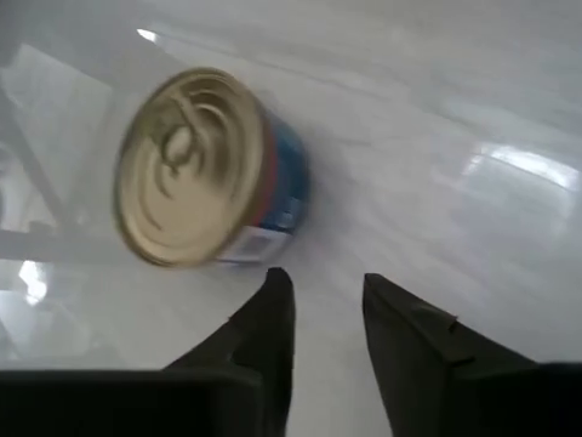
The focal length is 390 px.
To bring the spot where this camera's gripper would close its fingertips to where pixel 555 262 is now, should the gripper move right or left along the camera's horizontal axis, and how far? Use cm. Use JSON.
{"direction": "right", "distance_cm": 7.5}

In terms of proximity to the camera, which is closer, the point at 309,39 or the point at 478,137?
the point at 478,137

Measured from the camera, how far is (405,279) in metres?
0.15

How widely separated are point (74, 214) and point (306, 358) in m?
0.21

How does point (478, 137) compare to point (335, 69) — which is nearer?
point (478, 137)

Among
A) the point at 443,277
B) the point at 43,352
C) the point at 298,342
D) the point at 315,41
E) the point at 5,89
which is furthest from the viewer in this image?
the point at 5,89

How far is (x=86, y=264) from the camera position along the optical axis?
10.59 inches

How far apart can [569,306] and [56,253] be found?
1.033ft

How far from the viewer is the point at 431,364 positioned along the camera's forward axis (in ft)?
0.21

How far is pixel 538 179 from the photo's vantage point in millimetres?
132

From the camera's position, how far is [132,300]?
23.6 centimetres

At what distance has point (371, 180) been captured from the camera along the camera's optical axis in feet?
0.54

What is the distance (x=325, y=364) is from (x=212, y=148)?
10.1 cm

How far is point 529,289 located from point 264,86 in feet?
0.50

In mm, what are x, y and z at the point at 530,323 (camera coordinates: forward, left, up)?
(126, -78, -34)

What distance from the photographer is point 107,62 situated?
0.30 metres

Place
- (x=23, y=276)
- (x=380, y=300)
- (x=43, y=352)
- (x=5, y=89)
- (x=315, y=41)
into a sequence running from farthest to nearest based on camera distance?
(x=5, y=89) > (x=23, y=276) > (x=43, y=352) > (x=315, y=41) > (x=380, y=300)

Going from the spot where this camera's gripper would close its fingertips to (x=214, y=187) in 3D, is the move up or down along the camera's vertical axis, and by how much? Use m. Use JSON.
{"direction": "up", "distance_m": 0.031}

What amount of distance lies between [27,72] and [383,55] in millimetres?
370

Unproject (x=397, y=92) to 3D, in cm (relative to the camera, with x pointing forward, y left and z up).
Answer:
(16.6, -4.5, 5.3)

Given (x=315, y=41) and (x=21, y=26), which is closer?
(x=315, y=41)

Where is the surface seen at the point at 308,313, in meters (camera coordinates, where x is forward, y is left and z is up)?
(0.170, -0.008, -0.041)

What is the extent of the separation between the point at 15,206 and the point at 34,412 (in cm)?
38.0

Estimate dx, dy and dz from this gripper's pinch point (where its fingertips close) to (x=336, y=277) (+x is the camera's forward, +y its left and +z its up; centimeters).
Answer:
(5.7, -0.8, -0.6)

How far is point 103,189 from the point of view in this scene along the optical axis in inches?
10.72

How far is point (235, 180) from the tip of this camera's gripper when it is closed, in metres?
0.06

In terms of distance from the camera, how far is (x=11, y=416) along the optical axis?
0.04 metres
